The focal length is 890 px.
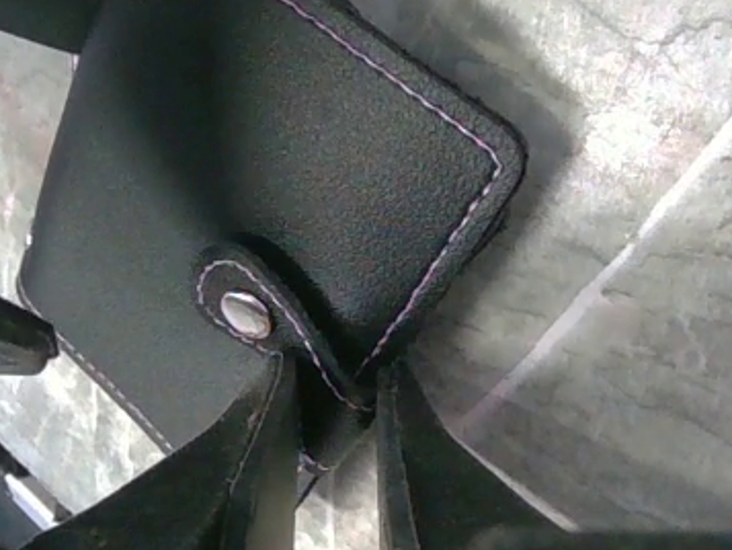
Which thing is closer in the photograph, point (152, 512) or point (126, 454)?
point (152, 512)

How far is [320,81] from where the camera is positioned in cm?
12.4

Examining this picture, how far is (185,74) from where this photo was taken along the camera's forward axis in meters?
0.14

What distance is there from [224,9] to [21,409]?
7.10 inches

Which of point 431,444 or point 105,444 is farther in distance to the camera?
point 105,444

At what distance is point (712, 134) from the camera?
103 mm

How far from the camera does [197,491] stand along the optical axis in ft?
0.29

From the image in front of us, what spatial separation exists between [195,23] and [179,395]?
70 millimetres

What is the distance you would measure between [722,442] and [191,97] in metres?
0.09

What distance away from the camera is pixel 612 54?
108 millimetres

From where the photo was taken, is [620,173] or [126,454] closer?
[620,173]

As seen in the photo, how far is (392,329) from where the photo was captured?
13.3cm

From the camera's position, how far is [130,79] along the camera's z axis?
14.6 centimetres

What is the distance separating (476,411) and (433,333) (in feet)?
0.05

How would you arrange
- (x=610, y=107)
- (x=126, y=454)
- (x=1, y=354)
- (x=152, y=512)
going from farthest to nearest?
(x=126, y=454) > (x=1, y=354) > (x=610, y=107) > (x=152, y=512)

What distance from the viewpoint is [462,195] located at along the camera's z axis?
11.8 cm

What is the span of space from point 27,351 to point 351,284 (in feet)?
0.16

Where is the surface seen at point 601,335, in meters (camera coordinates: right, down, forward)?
(0.033, 0.008, 0.123)

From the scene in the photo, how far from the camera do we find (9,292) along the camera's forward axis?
0.806ft

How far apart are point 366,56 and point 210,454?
0.185 ft

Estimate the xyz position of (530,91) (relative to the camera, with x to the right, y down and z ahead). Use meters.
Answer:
(0.022, -0.024, 0.117)

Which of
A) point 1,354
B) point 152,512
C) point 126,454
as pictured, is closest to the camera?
point 152,512

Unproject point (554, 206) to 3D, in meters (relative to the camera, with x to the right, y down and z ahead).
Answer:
(0.026, -0.009, 0.121)
